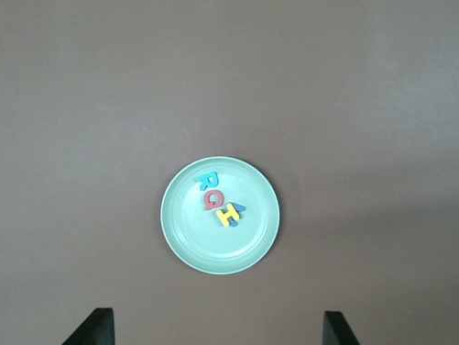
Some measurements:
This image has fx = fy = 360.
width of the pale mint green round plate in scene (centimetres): 20
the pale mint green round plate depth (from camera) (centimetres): 62
